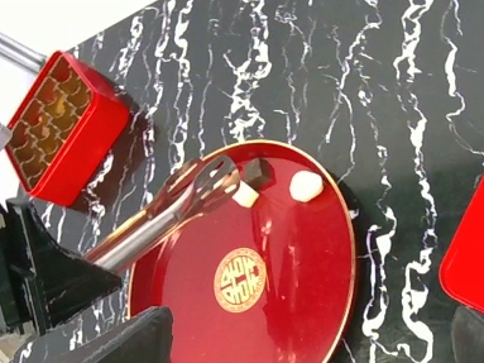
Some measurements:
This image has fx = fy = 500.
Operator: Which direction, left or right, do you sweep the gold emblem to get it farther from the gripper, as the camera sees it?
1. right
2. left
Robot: 2.
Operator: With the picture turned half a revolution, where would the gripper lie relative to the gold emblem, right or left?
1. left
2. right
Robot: 1.
